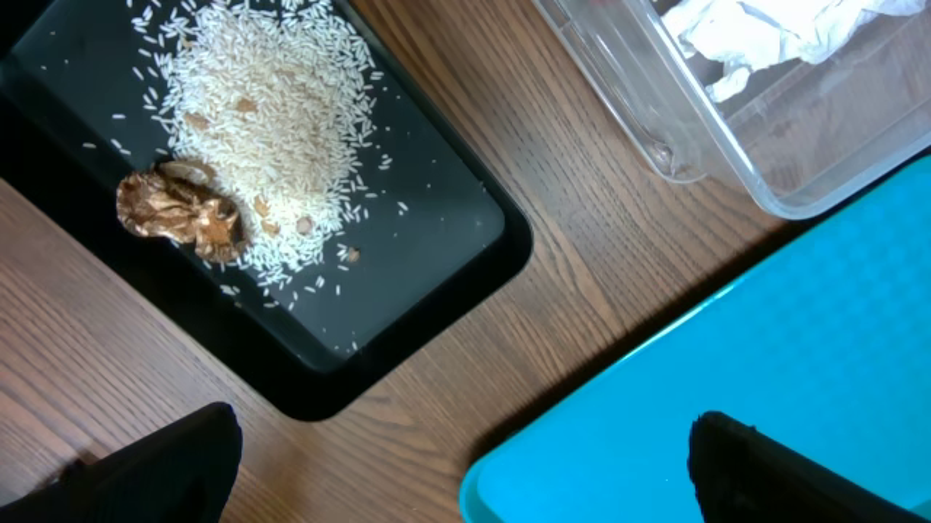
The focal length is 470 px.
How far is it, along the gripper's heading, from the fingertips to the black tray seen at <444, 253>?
0.197 metres
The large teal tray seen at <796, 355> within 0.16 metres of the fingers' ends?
no
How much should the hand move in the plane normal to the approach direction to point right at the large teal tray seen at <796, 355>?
right 0.235 metres / down 0.134 metres
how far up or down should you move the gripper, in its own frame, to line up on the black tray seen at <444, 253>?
down 0.052 metres
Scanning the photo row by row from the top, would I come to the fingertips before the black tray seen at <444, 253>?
no
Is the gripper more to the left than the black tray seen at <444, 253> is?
no
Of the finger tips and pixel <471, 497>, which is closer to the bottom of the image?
pixel <471, 497>
